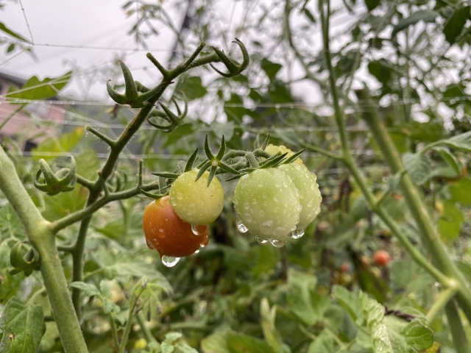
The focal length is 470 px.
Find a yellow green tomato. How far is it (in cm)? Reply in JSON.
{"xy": [267, 205], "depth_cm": 18.1}
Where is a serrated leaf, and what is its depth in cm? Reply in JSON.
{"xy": [40, 88], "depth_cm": 30.9}
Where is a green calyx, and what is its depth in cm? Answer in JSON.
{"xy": [57, 179], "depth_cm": 20.3}
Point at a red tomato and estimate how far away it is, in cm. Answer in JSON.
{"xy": [171, 231], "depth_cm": 20.3}
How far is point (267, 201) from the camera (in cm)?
18.1
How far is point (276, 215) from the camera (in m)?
0.181
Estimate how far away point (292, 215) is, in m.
0.184
